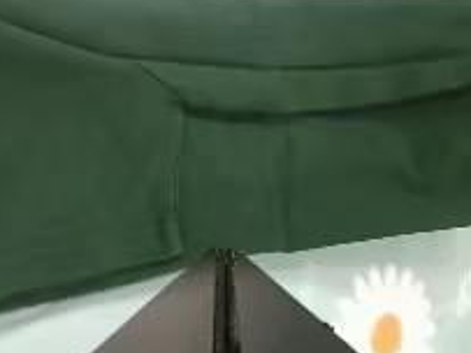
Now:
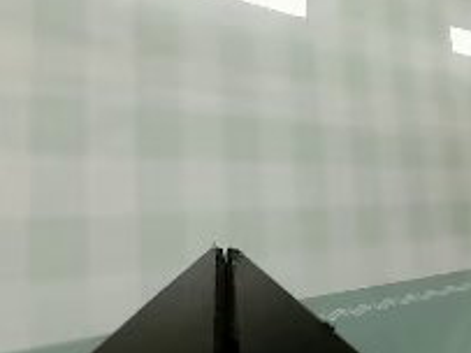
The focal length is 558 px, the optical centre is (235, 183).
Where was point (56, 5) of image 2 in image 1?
out of view
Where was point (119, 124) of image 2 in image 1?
out of view
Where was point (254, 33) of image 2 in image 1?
out of view
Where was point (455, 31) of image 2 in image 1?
out of view
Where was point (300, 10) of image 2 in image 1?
out of view
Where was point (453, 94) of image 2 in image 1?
out of view
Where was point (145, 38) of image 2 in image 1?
out of view
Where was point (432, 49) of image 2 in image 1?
out of view
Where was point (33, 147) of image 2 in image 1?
out of view
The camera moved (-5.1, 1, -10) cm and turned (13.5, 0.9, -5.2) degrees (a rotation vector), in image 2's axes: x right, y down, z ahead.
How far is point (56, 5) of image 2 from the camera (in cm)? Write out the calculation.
Same point in image 1: out of view, so can't triangulate
Depth by eye ≈ 38.2 cm
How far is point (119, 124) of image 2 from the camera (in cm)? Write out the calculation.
Same point in image 1: out of view, so can't triangulate
Depth by eye ≈ 39.9 cm
